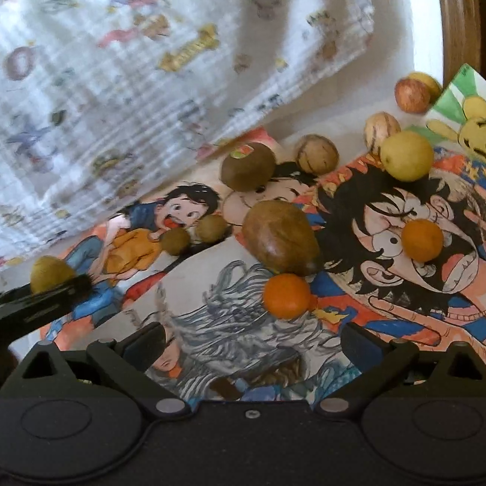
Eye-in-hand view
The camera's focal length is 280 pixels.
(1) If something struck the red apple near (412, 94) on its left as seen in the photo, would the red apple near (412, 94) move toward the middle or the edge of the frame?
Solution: The edge
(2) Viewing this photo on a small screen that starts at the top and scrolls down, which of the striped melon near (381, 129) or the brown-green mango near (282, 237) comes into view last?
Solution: The brown-green mango
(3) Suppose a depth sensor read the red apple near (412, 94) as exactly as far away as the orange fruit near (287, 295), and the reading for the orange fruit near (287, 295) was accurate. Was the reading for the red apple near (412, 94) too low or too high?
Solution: Too low
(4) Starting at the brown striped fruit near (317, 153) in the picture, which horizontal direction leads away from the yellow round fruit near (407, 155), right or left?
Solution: Left
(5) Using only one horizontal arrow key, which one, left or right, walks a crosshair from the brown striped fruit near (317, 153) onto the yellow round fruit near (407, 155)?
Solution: Right
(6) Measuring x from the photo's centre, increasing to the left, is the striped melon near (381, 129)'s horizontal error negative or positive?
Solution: Negative
